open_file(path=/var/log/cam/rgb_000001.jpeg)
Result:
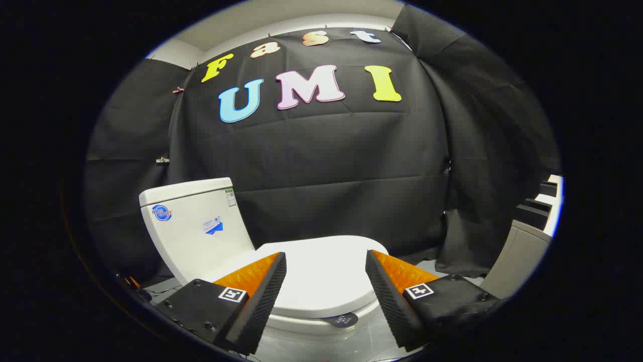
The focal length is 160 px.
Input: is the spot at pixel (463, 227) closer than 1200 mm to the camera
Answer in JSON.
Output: {"answer": true}
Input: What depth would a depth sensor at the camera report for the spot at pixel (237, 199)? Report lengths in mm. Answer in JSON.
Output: {"answer_mm": 830}
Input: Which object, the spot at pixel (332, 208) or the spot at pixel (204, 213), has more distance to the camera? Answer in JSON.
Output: {"answer": "spot at pixel (332, 208)"}
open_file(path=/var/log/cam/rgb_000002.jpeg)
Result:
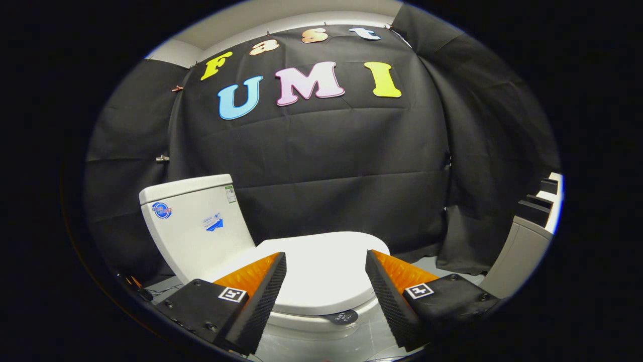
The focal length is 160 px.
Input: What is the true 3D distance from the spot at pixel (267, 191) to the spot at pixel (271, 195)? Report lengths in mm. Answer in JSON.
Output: {"answer_mm": 30}
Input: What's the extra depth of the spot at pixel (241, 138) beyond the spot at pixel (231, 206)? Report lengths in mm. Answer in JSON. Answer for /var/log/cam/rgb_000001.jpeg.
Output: {"answer_mm": 292}
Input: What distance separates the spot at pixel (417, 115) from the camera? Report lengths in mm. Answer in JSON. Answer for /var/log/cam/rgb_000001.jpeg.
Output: {"answer_mm": 725}
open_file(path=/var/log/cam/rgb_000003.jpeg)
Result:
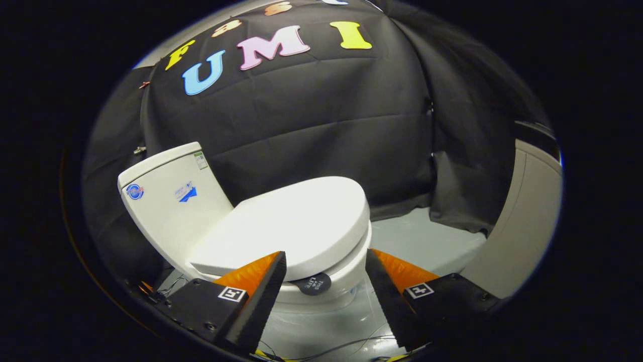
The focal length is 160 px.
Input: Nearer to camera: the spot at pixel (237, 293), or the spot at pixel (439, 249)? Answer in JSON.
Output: {"answer": "spot at pixel (237, 293)"}
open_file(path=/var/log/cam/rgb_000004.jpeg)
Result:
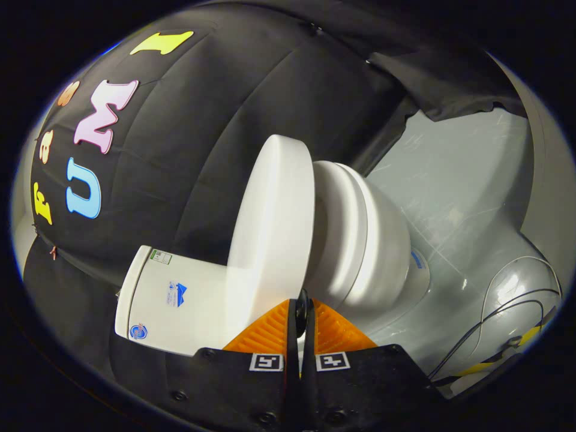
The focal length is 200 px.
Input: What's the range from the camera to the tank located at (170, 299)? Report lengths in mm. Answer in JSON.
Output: {"answer_mm": 380}
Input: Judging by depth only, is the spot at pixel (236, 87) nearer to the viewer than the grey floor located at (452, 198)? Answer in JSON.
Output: {"answer": false}
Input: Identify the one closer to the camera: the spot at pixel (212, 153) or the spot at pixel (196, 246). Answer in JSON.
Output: {"answer": "spot at pixel (212, 153)"}
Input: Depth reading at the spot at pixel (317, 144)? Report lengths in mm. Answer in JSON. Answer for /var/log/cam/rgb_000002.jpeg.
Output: {"answer_mm": 776}
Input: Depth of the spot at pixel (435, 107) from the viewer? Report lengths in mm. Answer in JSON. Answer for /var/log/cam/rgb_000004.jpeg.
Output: {"answer_mm": 539}
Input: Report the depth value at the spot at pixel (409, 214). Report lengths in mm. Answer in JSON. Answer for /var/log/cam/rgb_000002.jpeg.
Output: {"answer_mm": 805}
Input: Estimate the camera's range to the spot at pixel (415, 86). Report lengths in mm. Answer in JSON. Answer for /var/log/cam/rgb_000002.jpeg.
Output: {"answer_mm": 678}
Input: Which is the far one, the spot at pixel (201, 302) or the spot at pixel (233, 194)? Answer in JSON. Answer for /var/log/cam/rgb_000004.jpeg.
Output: {"answer": "spot at pixel (233, 194)"}
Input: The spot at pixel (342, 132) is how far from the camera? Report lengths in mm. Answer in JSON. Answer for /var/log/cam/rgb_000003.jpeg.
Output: {"answer_mm": 722}
